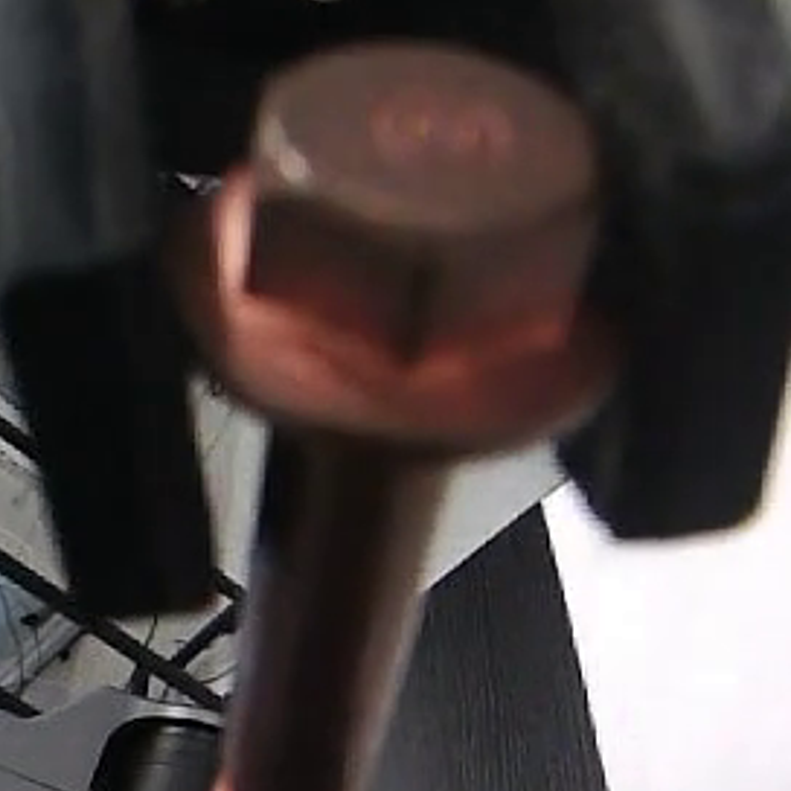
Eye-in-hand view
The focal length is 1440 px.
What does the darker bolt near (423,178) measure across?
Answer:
0.014 m
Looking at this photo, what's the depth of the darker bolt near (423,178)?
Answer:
0.057 m
